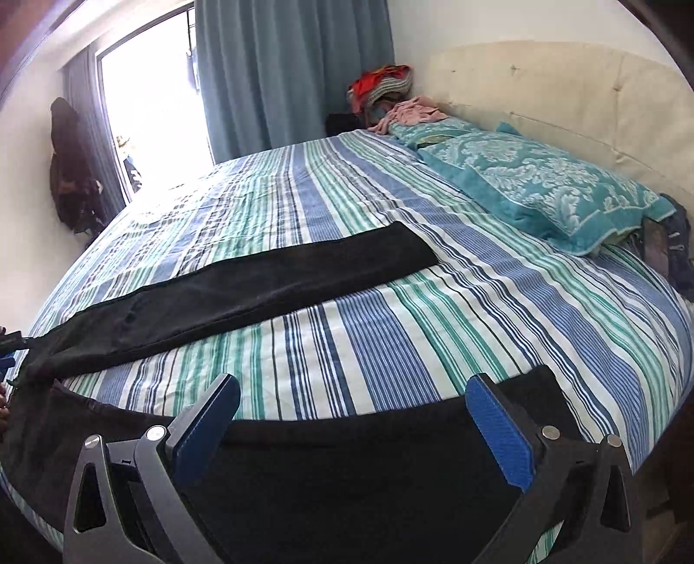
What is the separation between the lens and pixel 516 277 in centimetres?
28.9

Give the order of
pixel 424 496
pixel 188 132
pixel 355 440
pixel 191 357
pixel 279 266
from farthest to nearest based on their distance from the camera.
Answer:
pixel 188 132, pixel 279 266, pixel 191 357, pixel 355 440, pixel 424 496

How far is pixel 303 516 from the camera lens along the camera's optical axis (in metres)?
0.131

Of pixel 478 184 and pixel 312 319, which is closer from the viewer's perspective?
pixel 312 319

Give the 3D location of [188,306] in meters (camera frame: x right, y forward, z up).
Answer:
(-0.228, 0.324, -0.011)

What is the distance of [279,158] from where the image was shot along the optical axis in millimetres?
1085

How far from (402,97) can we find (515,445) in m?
2.384

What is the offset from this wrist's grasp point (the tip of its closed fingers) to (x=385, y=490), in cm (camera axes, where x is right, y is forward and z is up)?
(2.1, 1.2, -9.0)

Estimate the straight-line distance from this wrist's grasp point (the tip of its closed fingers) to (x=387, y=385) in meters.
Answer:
0.093

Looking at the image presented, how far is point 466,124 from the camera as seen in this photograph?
33.71 inches

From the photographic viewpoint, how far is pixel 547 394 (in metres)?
0.162

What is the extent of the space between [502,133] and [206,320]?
2.952ft

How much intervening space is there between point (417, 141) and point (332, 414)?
949mm

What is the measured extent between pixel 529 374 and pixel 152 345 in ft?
1.330

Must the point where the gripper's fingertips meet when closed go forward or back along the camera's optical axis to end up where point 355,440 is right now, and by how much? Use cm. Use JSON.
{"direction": "forward", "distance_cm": 4.3}

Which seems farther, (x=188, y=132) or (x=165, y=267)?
(x=188, y=132)

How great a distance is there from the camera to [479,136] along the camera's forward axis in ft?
1.966

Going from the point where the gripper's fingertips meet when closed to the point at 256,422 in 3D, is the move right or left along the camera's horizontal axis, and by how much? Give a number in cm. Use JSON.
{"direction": "left", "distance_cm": 7.6}

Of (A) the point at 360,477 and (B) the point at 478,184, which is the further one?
(B) the point at 478,184

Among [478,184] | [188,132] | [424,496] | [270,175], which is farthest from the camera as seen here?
[188,132]

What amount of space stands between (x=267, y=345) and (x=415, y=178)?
0.575 m

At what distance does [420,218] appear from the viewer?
455mm

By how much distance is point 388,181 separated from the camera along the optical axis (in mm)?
641

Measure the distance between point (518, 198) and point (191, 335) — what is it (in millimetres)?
548

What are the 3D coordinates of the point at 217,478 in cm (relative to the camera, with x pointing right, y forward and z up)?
(-10.3, 15.1, -13.8)

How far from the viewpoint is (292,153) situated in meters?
1.122

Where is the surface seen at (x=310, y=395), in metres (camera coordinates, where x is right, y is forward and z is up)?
(-0.034, 0.212, -0.081)
